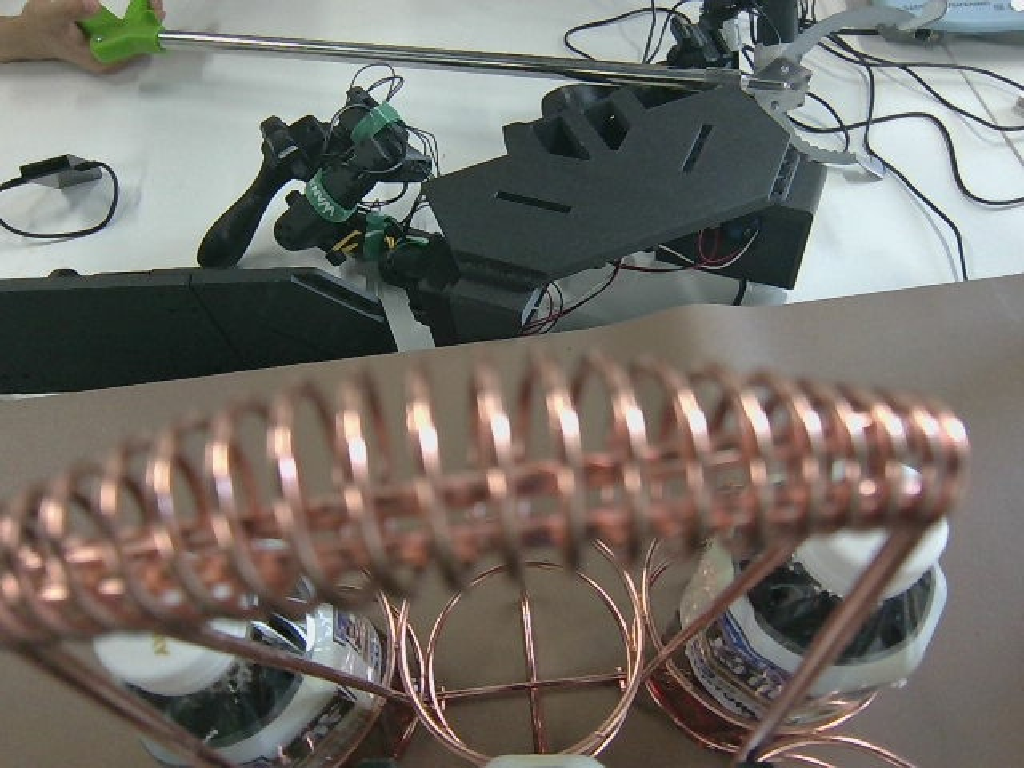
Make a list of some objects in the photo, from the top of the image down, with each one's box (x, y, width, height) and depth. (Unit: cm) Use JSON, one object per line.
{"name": "black power adapter", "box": [19, 154, 83, 35], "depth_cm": 66.2}
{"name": "copper wire rack", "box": [0, 354, 968, 412], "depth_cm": 9.8}
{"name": "bottle with white lid", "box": [653, 520, 296, 229], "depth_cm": 20.1}
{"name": "bottle with white lid", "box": [94, 605, 292, 163], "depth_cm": 19.5}

